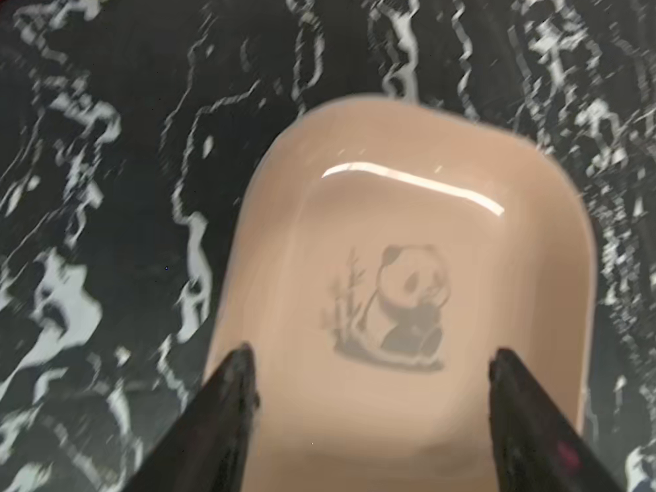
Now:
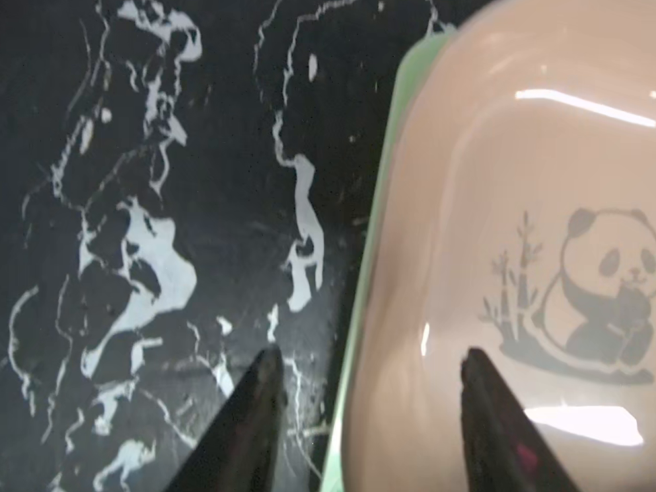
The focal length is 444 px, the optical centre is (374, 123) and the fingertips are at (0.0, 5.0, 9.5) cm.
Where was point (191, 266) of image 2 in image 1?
[97, 306]
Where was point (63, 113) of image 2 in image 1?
out of view
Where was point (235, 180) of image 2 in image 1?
[140, 234]
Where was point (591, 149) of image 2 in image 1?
[400, 204]
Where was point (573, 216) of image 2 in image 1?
[385, 250]
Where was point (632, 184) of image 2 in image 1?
[425, 227]
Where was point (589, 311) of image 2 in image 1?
[398, 318]
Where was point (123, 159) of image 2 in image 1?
[45, 218]
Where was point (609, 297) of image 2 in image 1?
[411, 308]
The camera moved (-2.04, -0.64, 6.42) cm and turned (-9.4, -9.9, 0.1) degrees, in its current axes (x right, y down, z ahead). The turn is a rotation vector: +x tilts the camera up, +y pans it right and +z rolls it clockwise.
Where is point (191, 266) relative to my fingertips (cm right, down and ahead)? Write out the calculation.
Same point in image 1: (97, 306)
Lens distortion: small, but non-square pixels can throw off triangulation
Estimated depth ~ 15.7 cm
Right of the camera ~ -6.4 cm
Down from the camera ~ 4.7 cm
Offset = (right, down, depth) - fingertips = (-6.4, 4.7, 15.7) - (0.0, 5.0, 9.5) = (-6.4, -0.3, 6.2) cm
Between the fingers? no
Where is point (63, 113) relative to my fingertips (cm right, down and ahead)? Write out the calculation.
Same point in image 1: out of view, so can't triangulate
Estimated depth ~ 15.3 cm
Right of the camera = (x - centre x) * depth / focal length = (63 - 374) * 15.3 / 444 = -10.7 cm
Down from the camera = (y - centre y) * depth / focal length = (113 - 123) * 15.3 / 444 = -0.3 cm
Offset = (right, down, depth) - fingertips = (-10.7, -0.3, 15.3) - (0.0, 5.0, 9.5) = (-10.7, -5.3, 5.8) cm
Between the fingers? no
